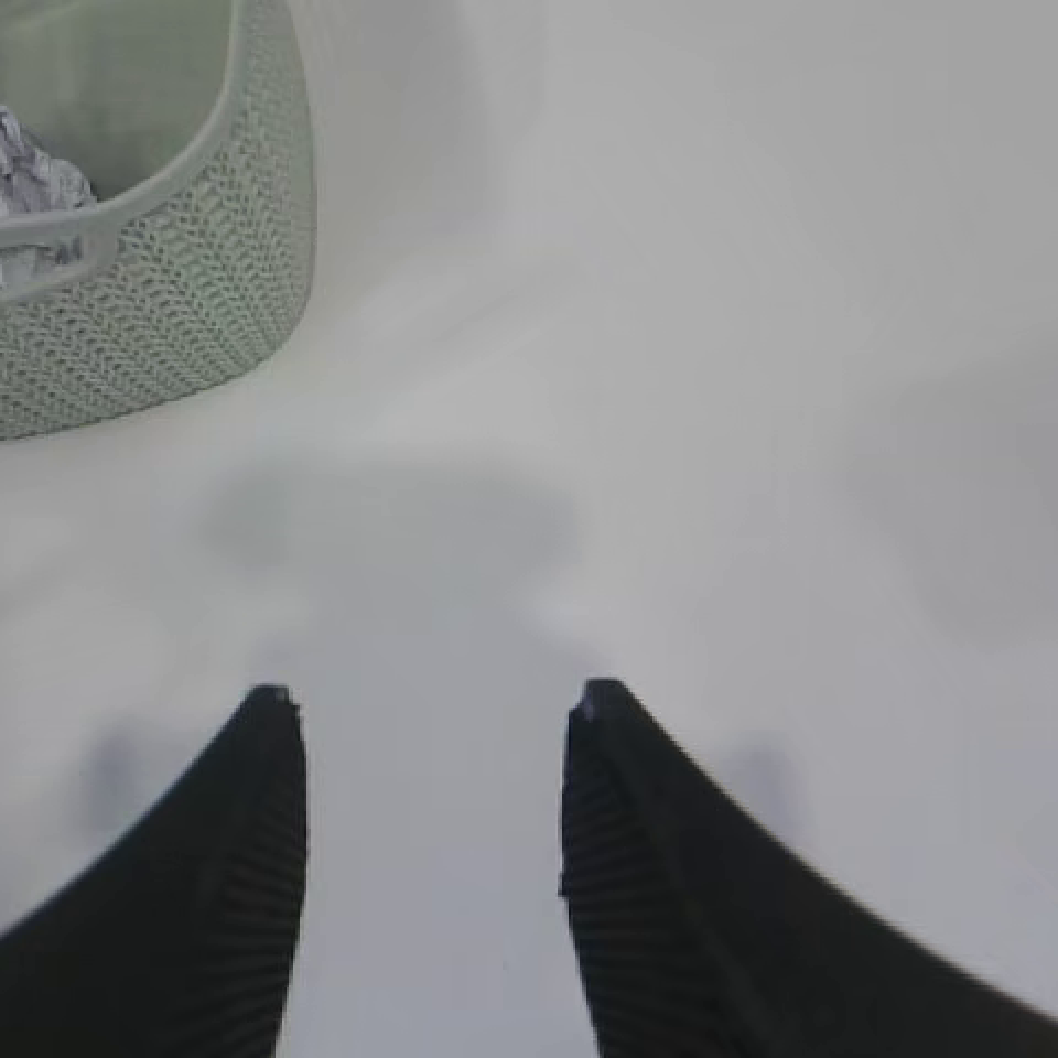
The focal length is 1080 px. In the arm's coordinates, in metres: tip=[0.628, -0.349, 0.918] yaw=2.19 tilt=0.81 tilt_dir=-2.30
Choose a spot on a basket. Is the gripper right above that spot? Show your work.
Basket: at (170, 98)
Where the gripper would land: (551, 804)
Error right in the picture ≈ -0.116 m
Error up in the picture ≈ 0.231 m
Picture right, in the arm's axes = (cos(yaw), sin(yaw)) = (cos(2.19), sin(2.19)) = (-0.580, 0.814)
Picture up, in the arm's axes = (-sin(yaw), cos(yaw)) = (-0.814, -0.580)
Move = error right × picture right + error up × picture up = -0.116 × (-0.580, 0.814) + 0.231 × (-0.814, -0.580) = (-0.121, -0.228) m
Goal = tip + move = (0.628, -0.349) + (-0.121, -0.228) = (0.507, -0.577) m
Distance to move = √((-0.121)² + (-0.228)²) = 0.258 m
Lined up (within 0.02 m)? 0.258 ≥ 0.02, so no
